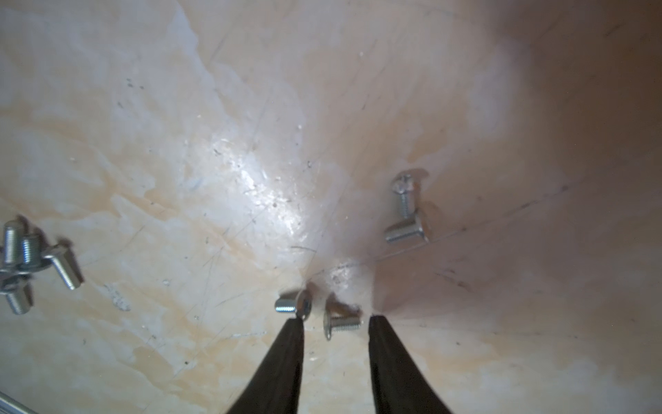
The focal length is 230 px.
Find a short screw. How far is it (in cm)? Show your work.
Pixel: (403, 186)
Edges: (403, 174), (404, 217)
Apparent size = sqrt((404 - 403)**2 + (217 - 174)**2) = 43 px
True size ~ 1.5 cm
Distance = focal length * true size / apparent size = 230 * 1.5 / 43 = 8.0 cm
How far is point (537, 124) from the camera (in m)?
0.072
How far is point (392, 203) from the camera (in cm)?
8.6
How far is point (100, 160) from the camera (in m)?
0.092
